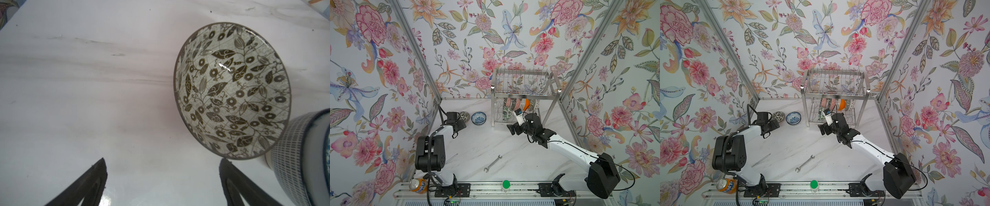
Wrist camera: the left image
To be in line with the black-and-white floral bowl near (231, 89), the fingertips should slide 3.4 inches right.
For the fingertips to be even with the black-and-white floral bowl near (231, 89), the arm must advance 2.9 inches.
To face the black-and-white floral bowl near (231, 89) head-on, the arm should shift in its camera frame up.
